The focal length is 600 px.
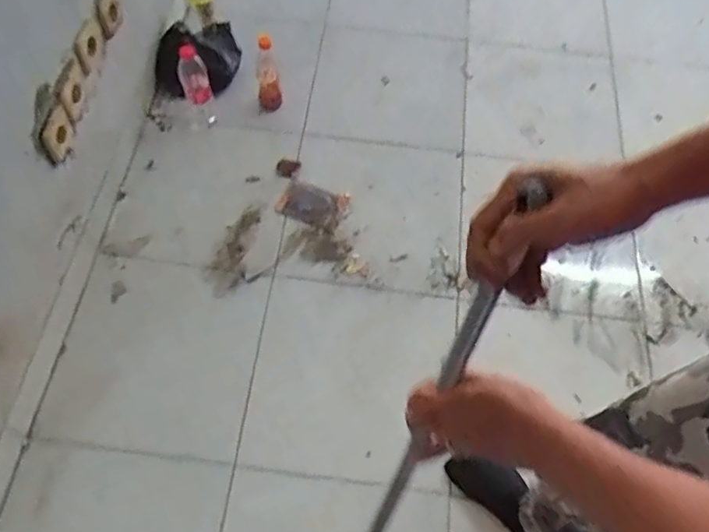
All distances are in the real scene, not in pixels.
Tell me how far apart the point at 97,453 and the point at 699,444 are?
1.011 meters

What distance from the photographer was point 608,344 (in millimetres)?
1290

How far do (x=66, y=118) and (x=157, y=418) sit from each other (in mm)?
607

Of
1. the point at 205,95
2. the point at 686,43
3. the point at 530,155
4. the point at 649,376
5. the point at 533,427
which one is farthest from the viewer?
the point at 686,43

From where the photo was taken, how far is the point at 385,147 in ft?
5.006

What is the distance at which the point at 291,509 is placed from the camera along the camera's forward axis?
3.604 feet

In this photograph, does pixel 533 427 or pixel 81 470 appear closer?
pixel 533 427

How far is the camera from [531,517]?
968 mm

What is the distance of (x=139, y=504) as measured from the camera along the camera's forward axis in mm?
1137

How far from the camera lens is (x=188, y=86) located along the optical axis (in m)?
1.304

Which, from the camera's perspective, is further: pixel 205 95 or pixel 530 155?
pixel 530 155

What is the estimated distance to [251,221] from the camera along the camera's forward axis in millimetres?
1344

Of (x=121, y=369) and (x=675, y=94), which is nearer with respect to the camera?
(x=121, y=369)

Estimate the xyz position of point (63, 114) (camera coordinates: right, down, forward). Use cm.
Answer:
(-54.0, -28.2, 110.4)

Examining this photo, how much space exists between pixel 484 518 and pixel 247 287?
2.151ft

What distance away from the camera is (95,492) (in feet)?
3.685

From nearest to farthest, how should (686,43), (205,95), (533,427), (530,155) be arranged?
(533,427), (205,95), (530,155), (686,43)

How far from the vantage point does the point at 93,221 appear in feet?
4.098

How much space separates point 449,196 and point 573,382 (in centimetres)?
50.5

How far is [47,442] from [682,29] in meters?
1.926

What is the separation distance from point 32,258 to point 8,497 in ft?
1.416

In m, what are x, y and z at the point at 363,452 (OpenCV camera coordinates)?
(0.017, 0.355, 1.151)

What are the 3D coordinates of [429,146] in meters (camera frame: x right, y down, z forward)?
(0.190, -0.302, 1.527)
